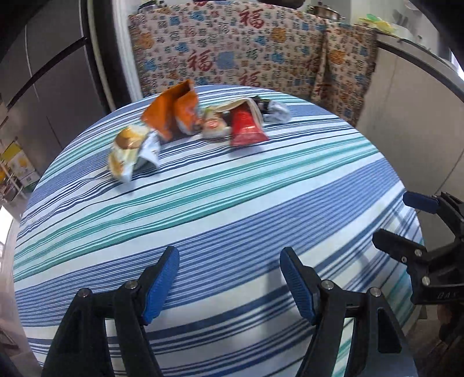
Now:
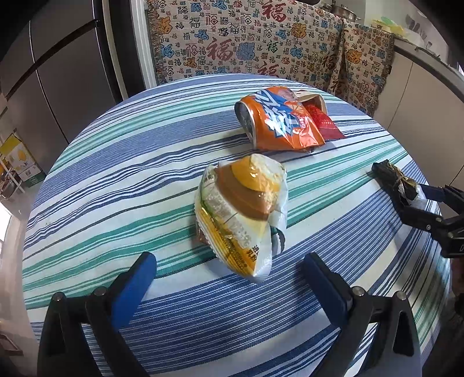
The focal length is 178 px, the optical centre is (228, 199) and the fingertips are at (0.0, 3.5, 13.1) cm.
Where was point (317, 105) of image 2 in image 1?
[246, 109]
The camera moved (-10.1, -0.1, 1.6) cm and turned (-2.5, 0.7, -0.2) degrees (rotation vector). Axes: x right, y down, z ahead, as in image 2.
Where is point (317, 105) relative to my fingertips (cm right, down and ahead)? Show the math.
Match in image 1: (246, 109)
Lens distortion: too large to triangulate
Depth ≈ 19.9 cm
Right of the camera ≈ 12.4 cm
Down from the camera ≈ -13.1 cm
Offset = (right, down, depth) - fingertips = (12.4, -13.1, 19.9) - (0.0, 3.5, 13.1) = (12.4, -16.6, 6.8) cm
Between the fingers? no
